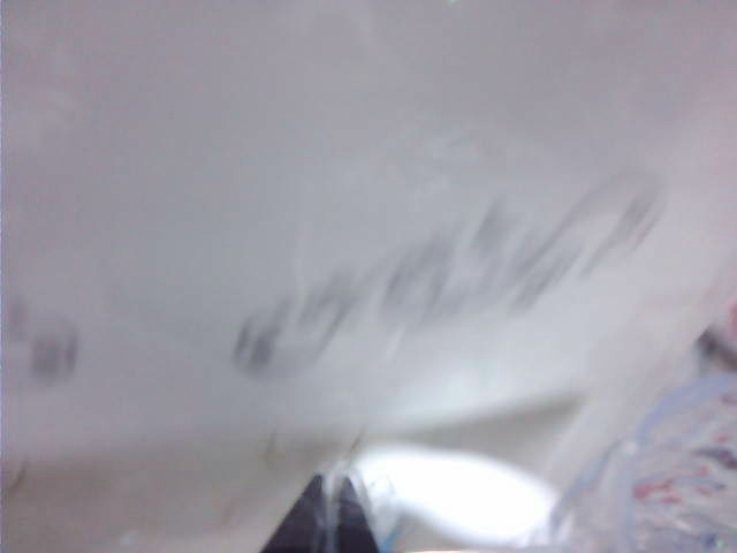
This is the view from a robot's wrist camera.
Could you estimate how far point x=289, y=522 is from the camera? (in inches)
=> 3.2
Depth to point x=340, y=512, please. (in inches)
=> 3.3
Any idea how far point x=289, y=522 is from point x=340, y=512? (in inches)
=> 0.3
